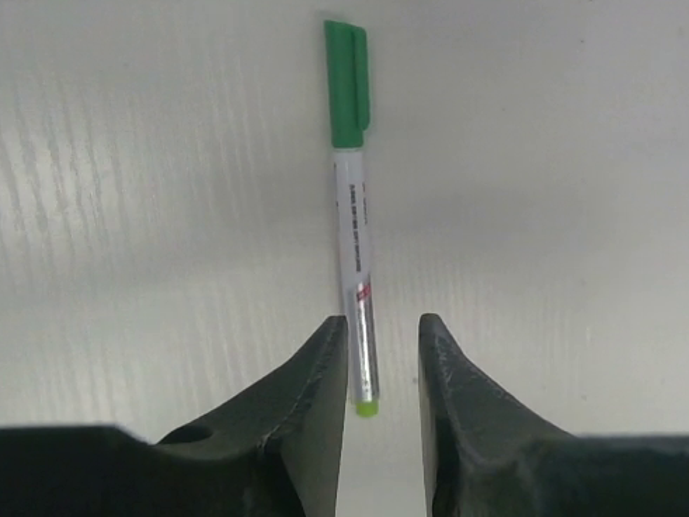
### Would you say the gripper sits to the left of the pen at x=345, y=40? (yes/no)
No

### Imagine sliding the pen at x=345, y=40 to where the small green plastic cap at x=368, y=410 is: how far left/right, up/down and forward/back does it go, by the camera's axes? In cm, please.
0.4 cm right / 13.1 cm down / 3.5 cm forward

